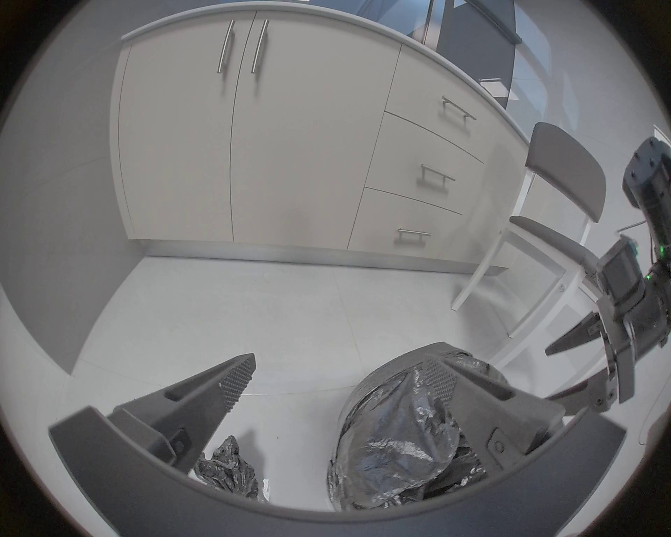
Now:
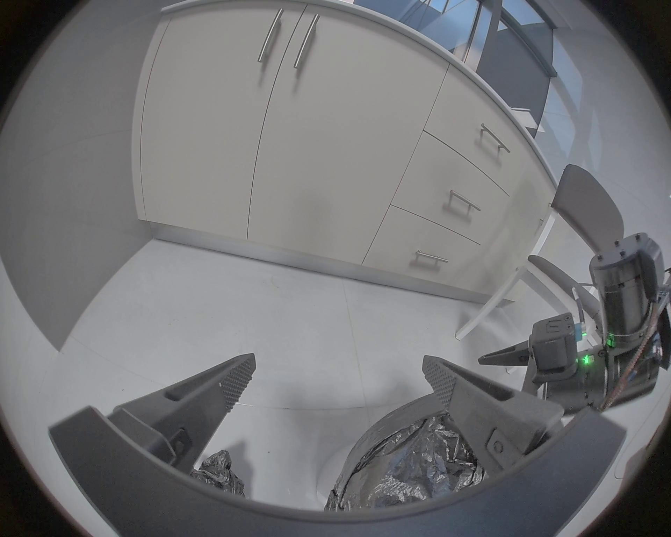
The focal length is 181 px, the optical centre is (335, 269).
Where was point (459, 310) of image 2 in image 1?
[452, 283]
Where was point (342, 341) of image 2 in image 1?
[338, 324]
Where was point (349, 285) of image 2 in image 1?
[339, 272]
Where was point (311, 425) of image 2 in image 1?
[316, 407]
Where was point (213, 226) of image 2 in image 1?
[200, 234]
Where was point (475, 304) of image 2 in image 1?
[468, 275]
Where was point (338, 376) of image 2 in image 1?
[337, 357]
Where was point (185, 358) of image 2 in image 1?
[190, 360]
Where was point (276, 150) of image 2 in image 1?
[248, 153]
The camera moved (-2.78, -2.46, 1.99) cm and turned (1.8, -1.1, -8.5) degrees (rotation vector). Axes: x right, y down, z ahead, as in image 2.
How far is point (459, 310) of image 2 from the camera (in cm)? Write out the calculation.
In image 1: (452, 283)
Lens distortion: too large to triangulate
Depth ≈ 80.6 cm
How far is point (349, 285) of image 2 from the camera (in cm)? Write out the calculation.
In image 1: (339, 272)
Lens distortion: small
Corrected for the turn = (339, 272) rotated by (-1.8, 1.1, 8.5) degrees = (342, 278)
Parallax in x = 342 − 349 = -7 px, too small to triangulate
Depth ≈ 68.8 cm
